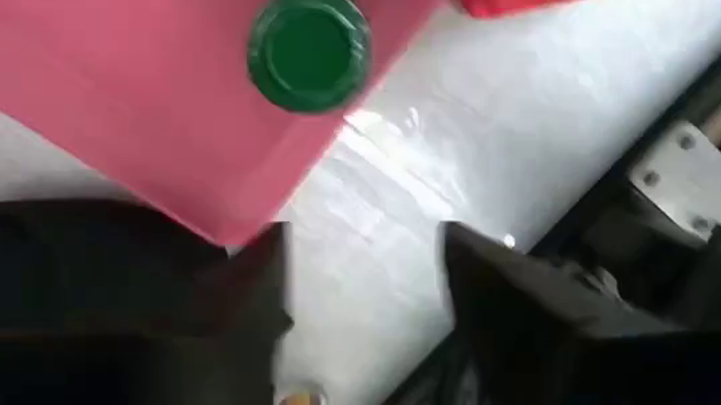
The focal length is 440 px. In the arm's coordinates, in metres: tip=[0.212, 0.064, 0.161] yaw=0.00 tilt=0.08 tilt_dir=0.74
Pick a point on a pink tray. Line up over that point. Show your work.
Pink tray: pixel (82, 18)
Where the gripper would land: (327, 113)
Gap right in the picture: about -0.137 m
Gap up in the picture: about 0.056 m
Picture right, in the arm's axes = (cos(yaw), sin(yaw)) = (cos(0.00), sin(0.00)) = (1.000, 0.000)
Picture up, in the arm's axes = (-sin(yaw), cos(yaw)) = (0.000, 1.000)
Move = gap right * picture right + gap up * picture up = -0.137 * (1.000, 0.000) + 0.056 * (0.000, 1.000) = (-0.137, 0.056) m
Target = tip + move = (0.212, 0.064) + (-0.137, 0.056) = (0.075, 0.120) m
Distance to move = sqrt((-0.137)^2 + 0.056^2) = 0.148 m
Lined up before moving (within 0.02 m)? 0.148 >= 0.02, so no
